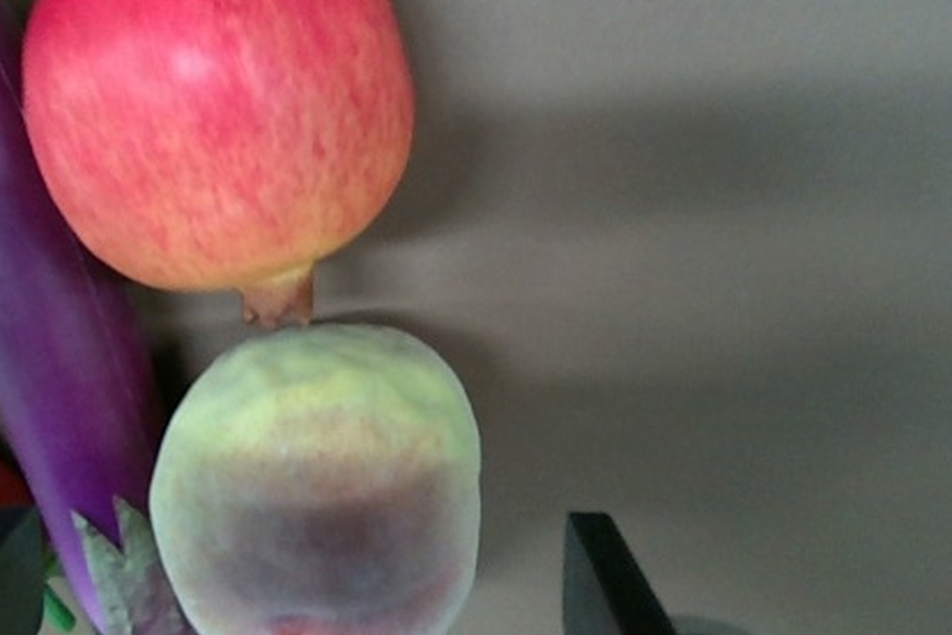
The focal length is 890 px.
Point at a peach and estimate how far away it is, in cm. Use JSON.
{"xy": [316, 505], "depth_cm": 16.9}
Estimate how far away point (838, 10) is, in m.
0.20
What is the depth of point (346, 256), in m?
0.22
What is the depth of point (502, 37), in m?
0.21
